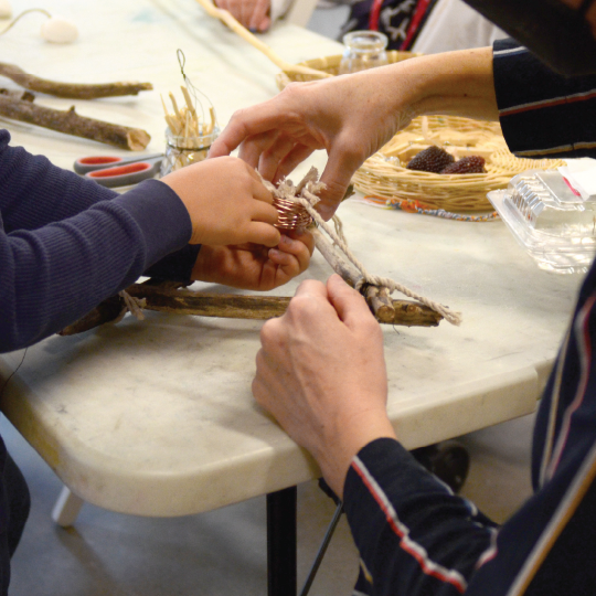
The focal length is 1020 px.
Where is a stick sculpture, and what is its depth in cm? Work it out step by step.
Position in the image: (275, 305)
Endpoints: (60, 332), (459, 314)
Apparent span = sqrt((459 - 60)^2 + (332 - 314)^2) = 399 px
Physical span ≈ 30.8 cm
Distance = focal length * physical span / apparent span = 1020 * 30.8 / 399 = 78.7 cm
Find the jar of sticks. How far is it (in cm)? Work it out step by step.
Position in the image: (187, 133)
Endpoints: (177, 169), (187, 89)
Apparent span = sqrt((187 - 177)^2 + (169 - 89)^2) = 81 px
Physical span ≈ 8.0 cm
Distance = focal length * physical span / apparent span = 1020 * 8.0 / 81 = 100.7 cm
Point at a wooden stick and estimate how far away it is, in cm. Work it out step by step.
Position in the image: (226, 307)
Endpoints: (68, 325), (441, 317)
Apparent span = sqrt((441 - 68)^2 + (325 - 317)^2) = 373 px
Physical span ≈ 28.7 cm
Distance = focal length * physical span / apparent span = 1020 * 28.7 / 373 = 78.5 cm
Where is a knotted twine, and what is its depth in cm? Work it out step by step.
Position in the image: (341, 243)
Endpoints: (261, 178), (459, 323)
Apparent span = sqrt((459 - 261)^2 + (323 - 178)^2) = 245 px
Physical span ≈ 19.8 cm
Distance = focal length * physical span / apparent span = 1020 * 19.8 / 245 = 82.4 cm
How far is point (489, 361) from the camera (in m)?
0.752
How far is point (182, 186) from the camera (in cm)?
76.8
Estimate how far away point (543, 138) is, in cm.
86.3
